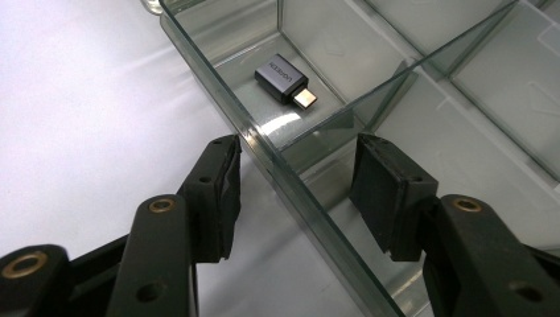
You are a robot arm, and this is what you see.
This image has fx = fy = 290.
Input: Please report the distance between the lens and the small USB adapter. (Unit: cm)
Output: 11.7 centimeters
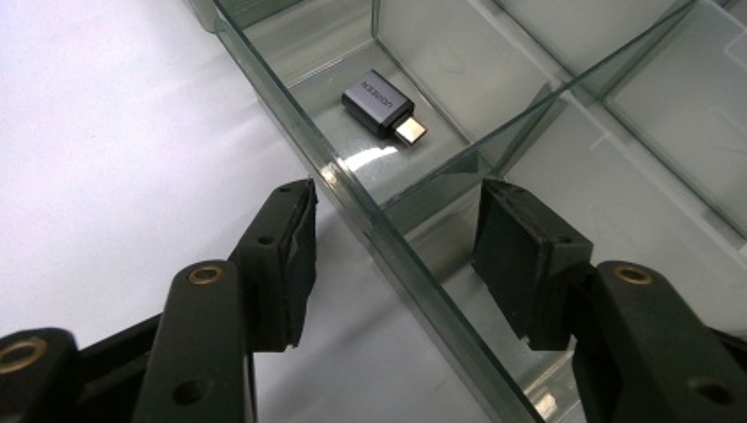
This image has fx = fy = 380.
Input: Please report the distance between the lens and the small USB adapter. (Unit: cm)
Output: 11.6 centimeters
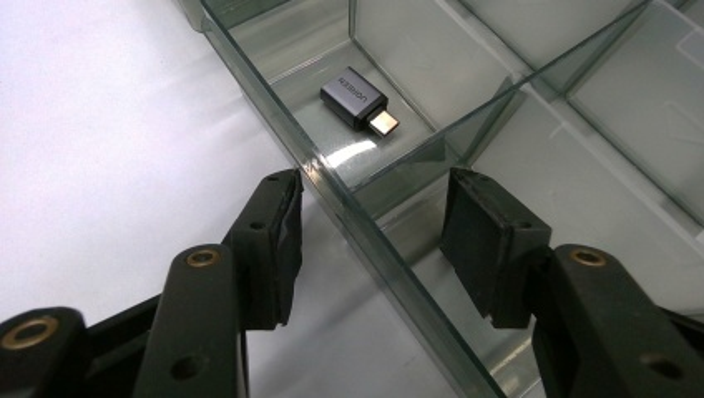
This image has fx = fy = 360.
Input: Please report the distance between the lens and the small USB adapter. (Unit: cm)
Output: 11.8 centimeters
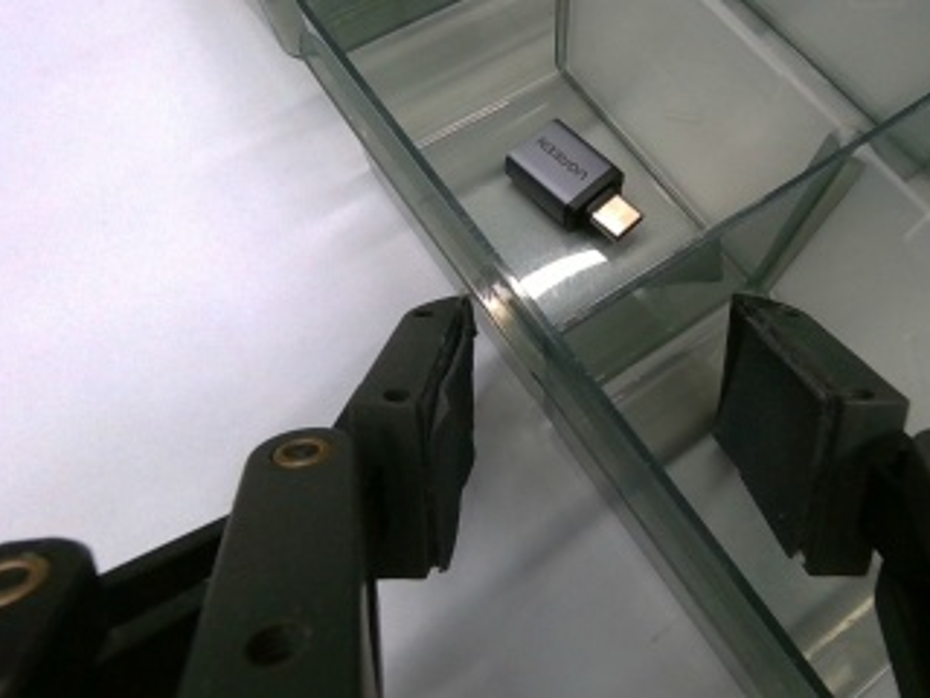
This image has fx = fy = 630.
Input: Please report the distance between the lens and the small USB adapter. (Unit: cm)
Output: 11.8 centimeters
